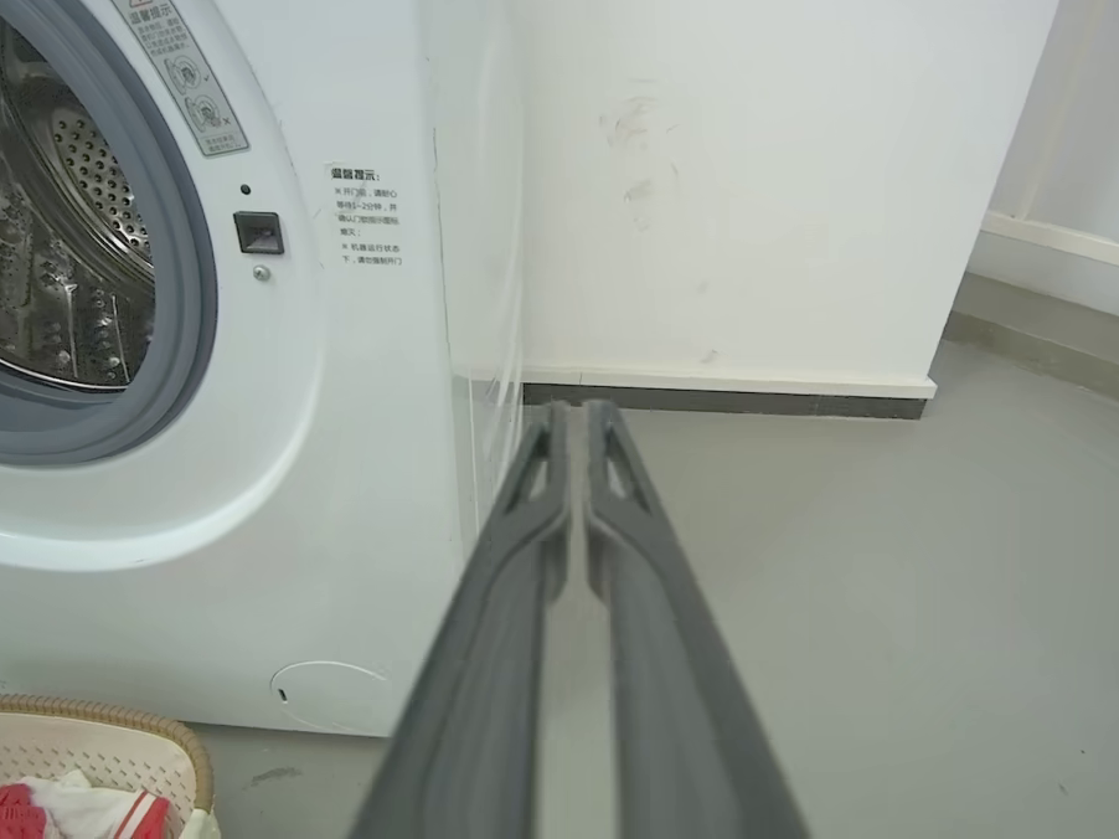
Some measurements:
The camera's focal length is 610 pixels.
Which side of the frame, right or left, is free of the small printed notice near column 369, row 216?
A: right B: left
A: right
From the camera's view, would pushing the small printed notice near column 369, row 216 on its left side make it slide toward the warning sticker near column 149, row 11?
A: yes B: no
B: no
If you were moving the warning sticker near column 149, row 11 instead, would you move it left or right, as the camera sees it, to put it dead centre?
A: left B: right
B: right
